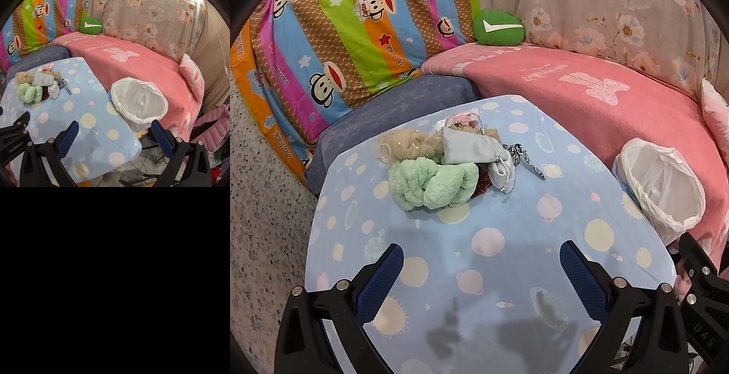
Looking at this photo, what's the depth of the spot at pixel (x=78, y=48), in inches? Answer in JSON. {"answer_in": 24.2}
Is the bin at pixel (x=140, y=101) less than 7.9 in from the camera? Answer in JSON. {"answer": false}
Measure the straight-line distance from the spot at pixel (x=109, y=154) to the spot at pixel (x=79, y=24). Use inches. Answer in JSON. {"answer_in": 59.4}
